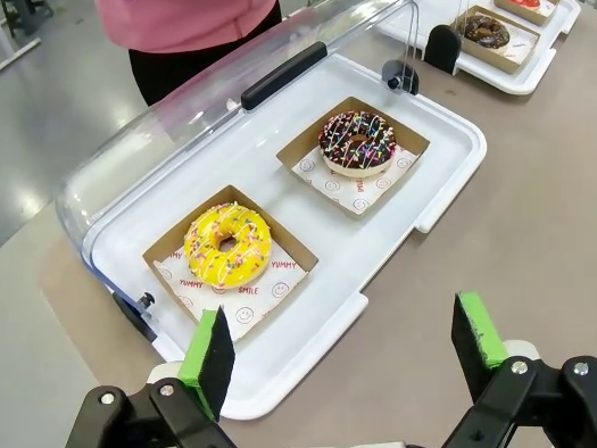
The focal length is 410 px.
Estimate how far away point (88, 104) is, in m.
1.92
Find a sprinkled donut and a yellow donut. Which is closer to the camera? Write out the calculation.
Sprinkled donut: pixel (356, 139), depth ≈ 48.7 cm
Yellow donut: pixel (224, 270), depth ≈ 39.9 cm
Compare the depths: 39.9 < 48.7
Answer: yellow donut
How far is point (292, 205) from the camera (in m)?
0.48
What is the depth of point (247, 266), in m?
0.40
